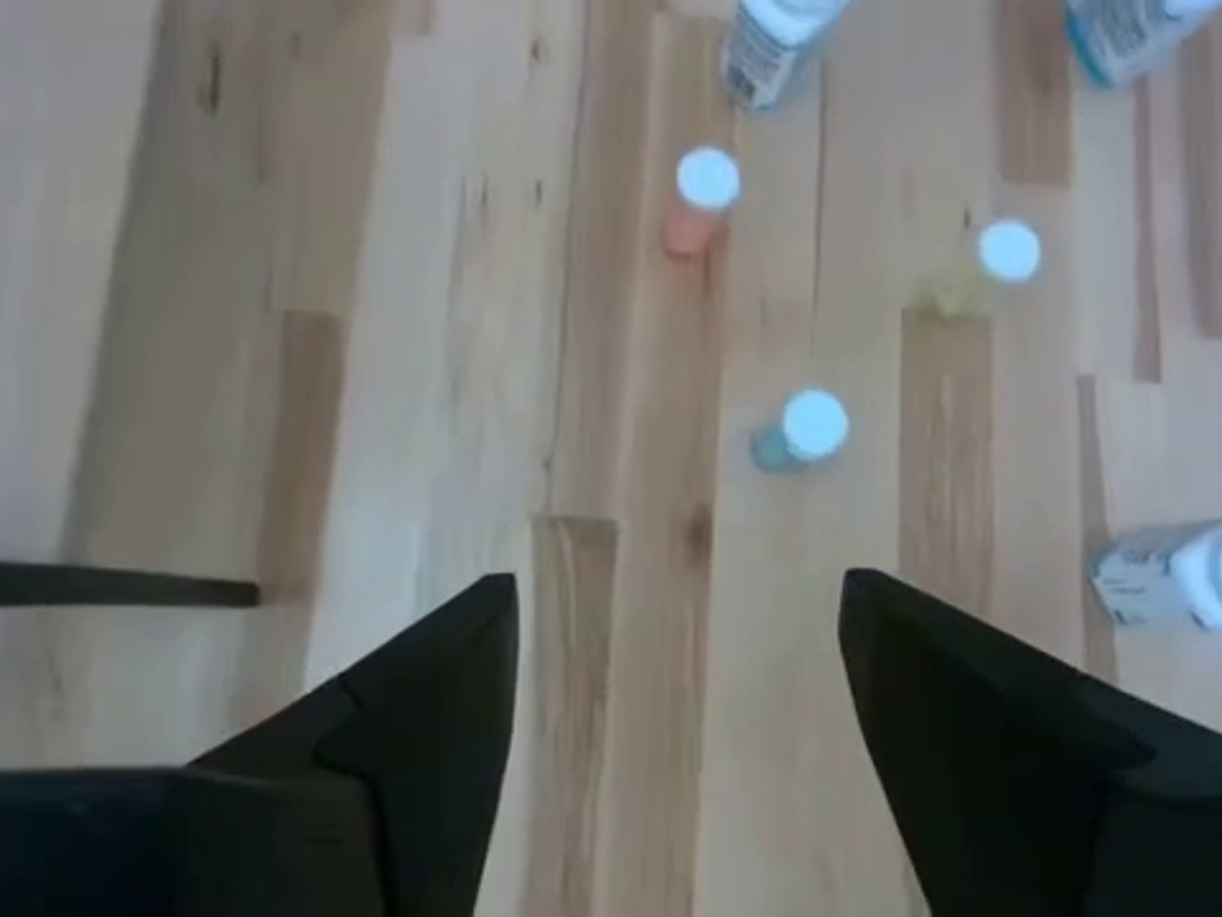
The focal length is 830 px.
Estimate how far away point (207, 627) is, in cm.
35.8
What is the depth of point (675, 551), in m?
0.377
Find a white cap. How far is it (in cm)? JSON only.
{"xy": [706, 174], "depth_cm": 34.3}
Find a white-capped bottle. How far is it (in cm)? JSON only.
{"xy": [1141, 42], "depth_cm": 40.0}
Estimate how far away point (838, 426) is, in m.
0.327
